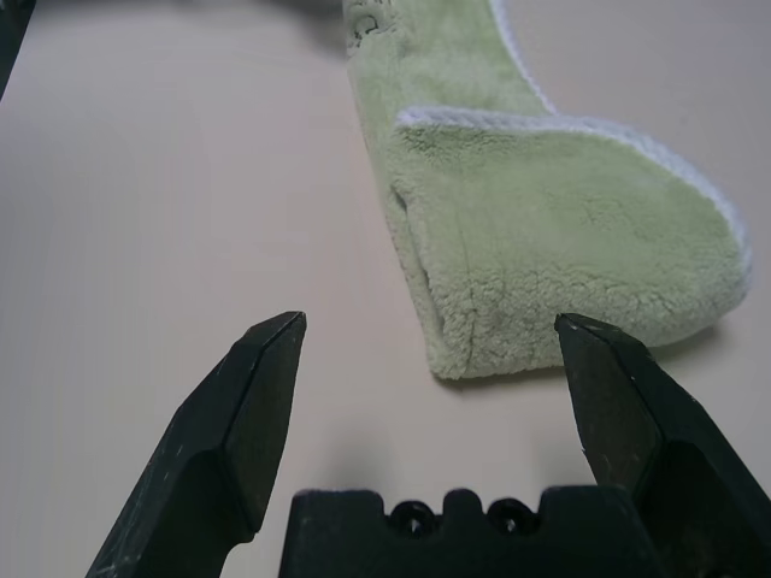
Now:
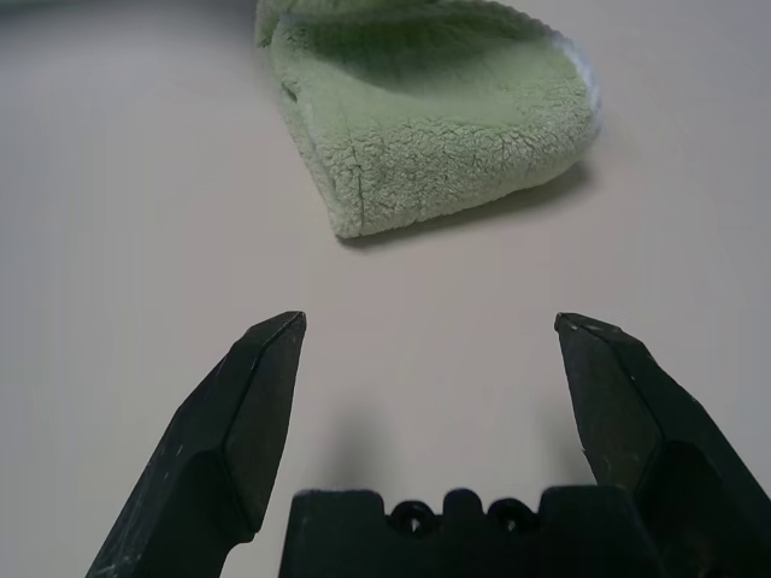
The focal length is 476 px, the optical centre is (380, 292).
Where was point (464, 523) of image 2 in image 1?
on the gripper
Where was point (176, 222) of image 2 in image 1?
hidden
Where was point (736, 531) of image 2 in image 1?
on the gripper
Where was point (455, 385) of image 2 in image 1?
hidden
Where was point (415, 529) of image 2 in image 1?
on the gripper
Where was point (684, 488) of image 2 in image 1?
on the gripper
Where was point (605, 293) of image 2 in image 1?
hidden
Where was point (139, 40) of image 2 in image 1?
[231, 116]
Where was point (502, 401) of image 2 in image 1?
out of view
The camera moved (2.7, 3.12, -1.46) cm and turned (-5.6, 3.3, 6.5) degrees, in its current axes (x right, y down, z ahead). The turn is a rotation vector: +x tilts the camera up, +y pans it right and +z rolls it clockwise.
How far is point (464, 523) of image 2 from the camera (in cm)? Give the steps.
In image 1: it moves with the camera, so can't triangulate
Estimated depth ~ 6.2 cm
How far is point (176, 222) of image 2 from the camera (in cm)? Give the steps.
In image 1: hidden, so can't triangulate
Estimated depth ~ 21.5 cm
